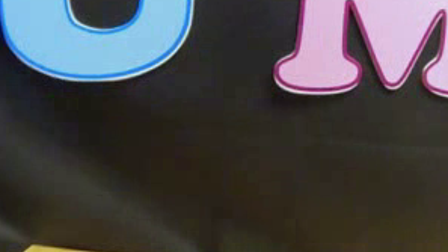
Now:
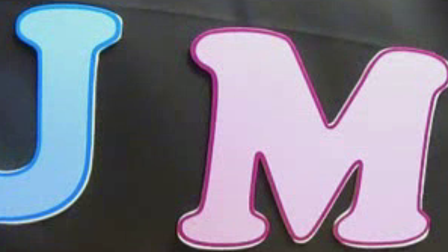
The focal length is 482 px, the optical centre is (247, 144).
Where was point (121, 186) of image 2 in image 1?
[219, 38]
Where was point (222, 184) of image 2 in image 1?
[316, 29]
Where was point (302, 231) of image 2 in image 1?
[393, 77]
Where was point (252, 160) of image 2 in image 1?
[343, 6]
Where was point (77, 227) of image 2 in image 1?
[176, 83]
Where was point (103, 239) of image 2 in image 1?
[201, 93]
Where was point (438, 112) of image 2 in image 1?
out of view
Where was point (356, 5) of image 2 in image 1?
out of view
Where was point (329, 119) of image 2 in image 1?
out of view
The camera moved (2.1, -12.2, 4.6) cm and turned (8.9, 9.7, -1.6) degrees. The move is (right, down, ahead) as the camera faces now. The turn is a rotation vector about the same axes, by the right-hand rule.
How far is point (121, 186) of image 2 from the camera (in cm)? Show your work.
Same point in image 1: (219, 38)
Lens distortion: too large to triangulate
Estimated depth ≈ 57.6 cm
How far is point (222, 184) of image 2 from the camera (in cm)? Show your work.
Same point in image 1: (316, 29)
Lens distortion: too large to triangulate
Estimated depth ≈ 59.9 cm
